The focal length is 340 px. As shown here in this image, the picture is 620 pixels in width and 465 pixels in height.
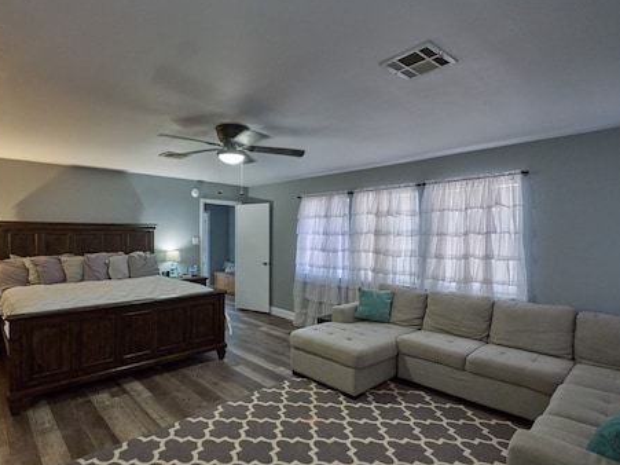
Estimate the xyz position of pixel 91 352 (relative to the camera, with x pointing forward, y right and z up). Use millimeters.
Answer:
(3139, -2123, -1160)

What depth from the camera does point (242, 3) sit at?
1.50 m

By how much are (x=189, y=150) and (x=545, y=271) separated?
402 cm

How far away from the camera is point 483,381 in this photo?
300 cm

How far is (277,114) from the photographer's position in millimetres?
2844

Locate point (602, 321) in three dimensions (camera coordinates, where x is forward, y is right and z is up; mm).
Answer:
(3016, 2414, -744)

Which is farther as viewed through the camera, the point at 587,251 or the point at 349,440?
the point at 587,251

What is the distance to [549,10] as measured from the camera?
1.62 meters

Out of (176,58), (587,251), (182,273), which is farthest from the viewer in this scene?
(182,273)

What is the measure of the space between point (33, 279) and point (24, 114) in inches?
92.3

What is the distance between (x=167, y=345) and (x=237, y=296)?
3.10m

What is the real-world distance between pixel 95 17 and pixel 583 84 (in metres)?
2.91

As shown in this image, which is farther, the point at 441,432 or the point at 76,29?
the point at 441,432

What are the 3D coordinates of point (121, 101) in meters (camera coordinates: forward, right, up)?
(2.48, -1.41, 0.97)

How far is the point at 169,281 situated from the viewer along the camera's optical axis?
4.66 m

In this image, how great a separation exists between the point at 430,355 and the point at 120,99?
11.2 ft

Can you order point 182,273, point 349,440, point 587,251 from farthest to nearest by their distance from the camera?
point 182,273, point 587,251, point 349,440

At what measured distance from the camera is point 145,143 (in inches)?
144

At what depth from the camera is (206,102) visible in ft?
8.34

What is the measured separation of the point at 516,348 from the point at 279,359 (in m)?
2.46

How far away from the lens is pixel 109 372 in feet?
10.6

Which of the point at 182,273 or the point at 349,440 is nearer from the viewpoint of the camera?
the point at 349,440

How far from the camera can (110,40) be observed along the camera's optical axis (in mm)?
1727
